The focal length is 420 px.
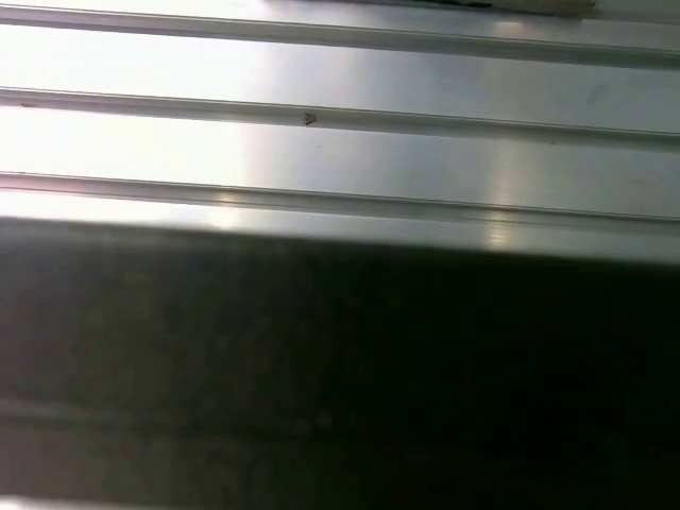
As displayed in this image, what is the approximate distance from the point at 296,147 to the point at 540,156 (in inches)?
4.45

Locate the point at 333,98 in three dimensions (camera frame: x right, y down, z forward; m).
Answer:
(-0.002, -0.076, 0.197)

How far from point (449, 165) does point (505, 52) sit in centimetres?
6.1

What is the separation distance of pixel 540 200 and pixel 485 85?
0.196 ft

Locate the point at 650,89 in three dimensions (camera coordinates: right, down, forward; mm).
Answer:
(148, -80, 197)

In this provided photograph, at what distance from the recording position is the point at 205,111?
0.651 feet

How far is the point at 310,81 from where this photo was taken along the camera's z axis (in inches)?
7.77

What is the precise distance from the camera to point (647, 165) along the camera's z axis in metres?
0.194

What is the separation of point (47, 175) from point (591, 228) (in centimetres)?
25.1

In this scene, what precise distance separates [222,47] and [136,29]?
4.3 centimetres

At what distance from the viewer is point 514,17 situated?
7.83 inches

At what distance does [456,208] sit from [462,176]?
15 millimetres

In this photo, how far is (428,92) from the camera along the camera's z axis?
19.7 cm

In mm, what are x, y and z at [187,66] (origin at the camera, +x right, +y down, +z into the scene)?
(-71, -91, 197)

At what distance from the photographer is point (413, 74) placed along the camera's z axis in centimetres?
19.7

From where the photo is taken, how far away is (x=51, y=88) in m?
0.196

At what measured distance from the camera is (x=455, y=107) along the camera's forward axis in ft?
0.644

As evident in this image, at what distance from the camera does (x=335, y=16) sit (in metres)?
0.199
